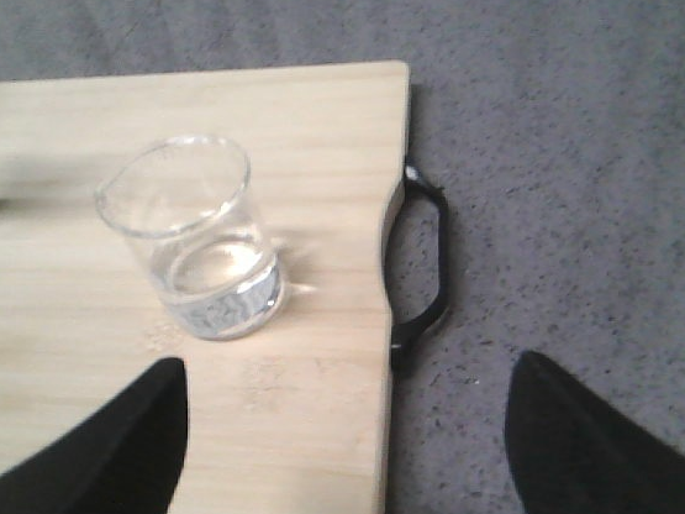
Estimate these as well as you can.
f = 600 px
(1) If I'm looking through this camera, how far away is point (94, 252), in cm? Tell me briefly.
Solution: The distance between the lens and point (94, 252) is 26.6 cm.
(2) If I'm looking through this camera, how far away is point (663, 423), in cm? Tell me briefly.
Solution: The distance between the lens and point (663, 423) is 19.6 cm.
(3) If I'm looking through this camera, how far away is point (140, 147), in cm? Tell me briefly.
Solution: The distance between the lens and point (140, 147) is 31.5 cm.
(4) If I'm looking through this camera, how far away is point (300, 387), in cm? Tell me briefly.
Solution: The distance between the lens and point (300, 387) is 20.4 cm.
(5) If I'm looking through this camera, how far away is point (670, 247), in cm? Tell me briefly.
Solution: The distance between the lens and point (670, 247) is 24.2 cm.
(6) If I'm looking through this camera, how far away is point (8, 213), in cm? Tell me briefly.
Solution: The distance between the lens and point (8, 213) is 29.4 cm.
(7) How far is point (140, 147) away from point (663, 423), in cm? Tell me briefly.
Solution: Point (140, 147) and point (663, 423) are 26.3 cm apart.
